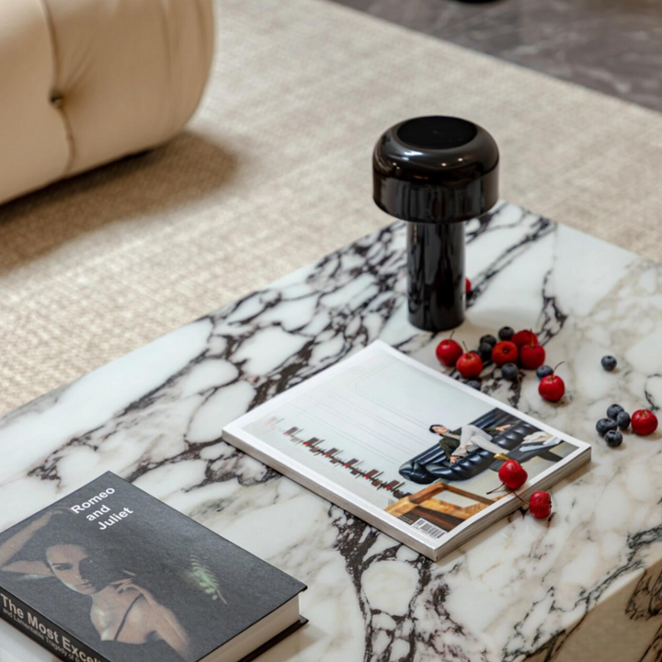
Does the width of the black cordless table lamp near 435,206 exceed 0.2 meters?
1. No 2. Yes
1

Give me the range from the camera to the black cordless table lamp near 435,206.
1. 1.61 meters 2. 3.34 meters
1

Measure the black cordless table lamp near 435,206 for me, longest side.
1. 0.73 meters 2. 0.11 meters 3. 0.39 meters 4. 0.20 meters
4

